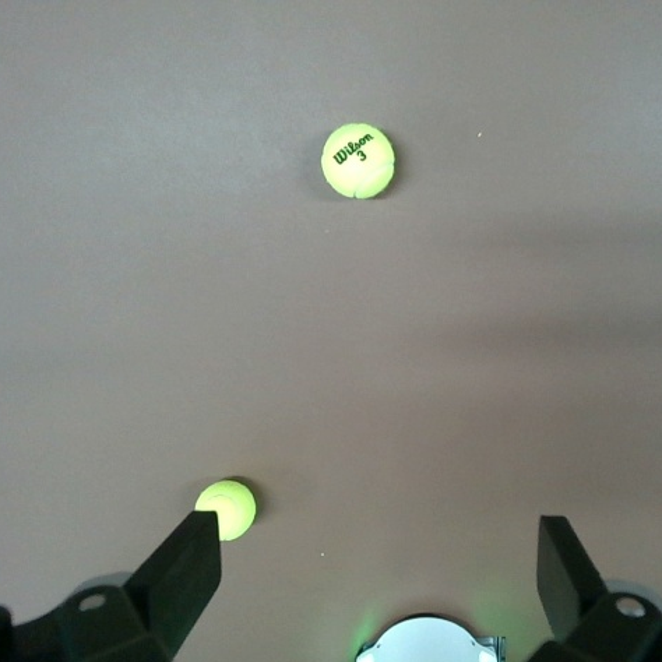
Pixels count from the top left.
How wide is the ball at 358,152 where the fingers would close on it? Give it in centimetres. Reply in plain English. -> The estimated width of the ball at 358,152 is 6.7 cm.
